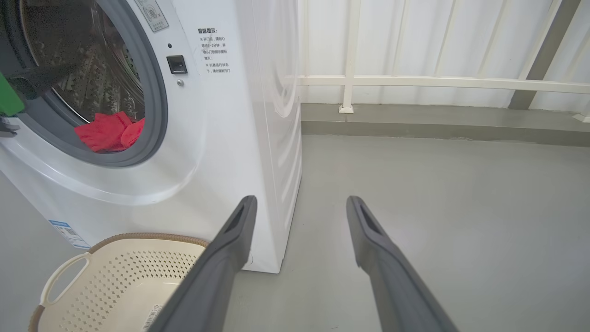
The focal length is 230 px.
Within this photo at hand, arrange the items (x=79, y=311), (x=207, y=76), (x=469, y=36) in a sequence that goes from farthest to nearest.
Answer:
(x=469, y=36) → (x=79, y=311) → (x=207, y=76)

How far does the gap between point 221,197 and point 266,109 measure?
16.4 cm

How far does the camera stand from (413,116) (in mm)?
993

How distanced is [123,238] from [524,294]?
826 mm

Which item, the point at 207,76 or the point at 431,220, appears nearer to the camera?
the point at 207,76

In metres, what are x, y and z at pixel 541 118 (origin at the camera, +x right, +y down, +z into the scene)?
(1.064, -0.191, 0.910)

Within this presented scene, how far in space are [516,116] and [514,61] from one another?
0.769 ft

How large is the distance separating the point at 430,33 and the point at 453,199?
68.5cm

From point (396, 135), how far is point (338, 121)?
25.8 centimetres

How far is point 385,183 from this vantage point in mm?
728

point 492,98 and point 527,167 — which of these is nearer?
point 527,167

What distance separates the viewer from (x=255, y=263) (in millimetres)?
471

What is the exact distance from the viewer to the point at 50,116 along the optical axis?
0.385m

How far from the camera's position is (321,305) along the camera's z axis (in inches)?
17.62

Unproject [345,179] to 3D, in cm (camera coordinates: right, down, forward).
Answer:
(17.6, 5.5, 76.1)

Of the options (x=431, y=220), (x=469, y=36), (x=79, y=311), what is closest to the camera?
(x=79, y=311)

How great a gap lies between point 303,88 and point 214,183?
2.772ft

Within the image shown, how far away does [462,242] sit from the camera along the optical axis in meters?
0.533

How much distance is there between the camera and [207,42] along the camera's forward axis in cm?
23.4

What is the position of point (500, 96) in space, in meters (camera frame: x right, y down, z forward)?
(0.968, -0.314, 1.014)

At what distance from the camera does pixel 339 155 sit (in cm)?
87.9

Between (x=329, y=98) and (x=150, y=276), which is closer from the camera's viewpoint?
(x=150, y=276)

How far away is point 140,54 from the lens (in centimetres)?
26.7
